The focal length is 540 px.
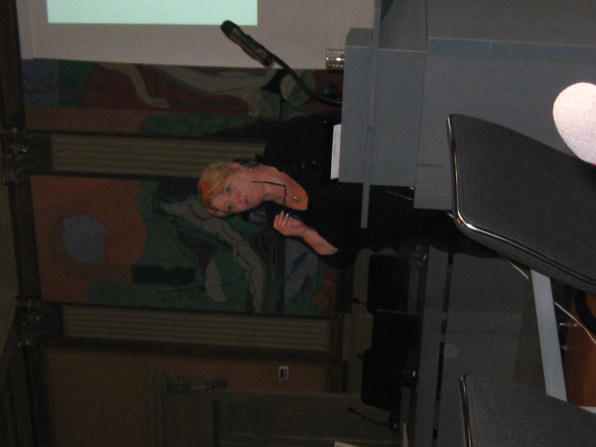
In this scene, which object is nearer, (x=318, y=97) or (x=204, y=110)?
(x=318, y=97)

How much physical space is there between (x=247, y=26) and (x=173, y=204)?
102cm

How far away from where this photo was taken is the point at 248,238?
9.86 ft

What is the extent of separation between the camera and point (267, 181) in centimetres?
208

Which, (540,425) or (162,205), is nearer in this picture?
(540,425)

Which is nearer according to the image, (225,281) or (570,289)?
(570,289)

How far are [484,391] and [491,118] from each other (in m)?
0.61

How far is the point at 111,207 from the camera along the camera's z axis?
304 cm

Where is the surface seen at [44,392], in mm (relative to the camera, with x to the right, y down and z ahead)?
(-1584, 1061, 3425)

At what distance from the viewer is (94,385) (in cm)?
339

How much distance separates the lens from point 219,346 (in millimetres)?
3224

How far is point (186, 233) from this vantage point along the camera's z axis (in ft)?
9.95

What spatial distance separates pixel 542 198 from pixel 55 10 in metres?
2.54

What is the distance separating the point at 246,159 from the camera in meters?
2.19

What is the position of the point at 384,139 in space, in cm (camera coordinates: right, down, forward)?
(18, -18, 115)

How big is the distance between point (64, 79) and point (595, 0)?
2.46m

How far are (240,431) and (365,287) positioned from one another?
129cm

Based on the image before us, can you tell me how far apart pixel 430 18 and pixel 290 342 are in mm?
2360

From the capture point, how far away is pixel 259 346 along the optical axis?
10.5 ft

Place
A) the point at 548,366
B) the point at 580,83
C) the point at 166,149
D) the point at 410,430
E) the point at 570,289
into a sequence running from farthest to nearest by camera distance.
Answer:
the point at 166,149 → the point at 410,430 → the point at 570,289 → the point at 548,366 → the point at 580,83

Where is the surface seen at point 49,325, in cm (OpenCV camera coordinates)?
(-148, 61, 328)

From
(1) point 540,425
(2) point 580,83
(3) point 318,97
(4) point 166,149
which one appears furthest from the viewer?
(4) point 166,149

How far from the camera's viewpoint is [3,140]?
115 inches
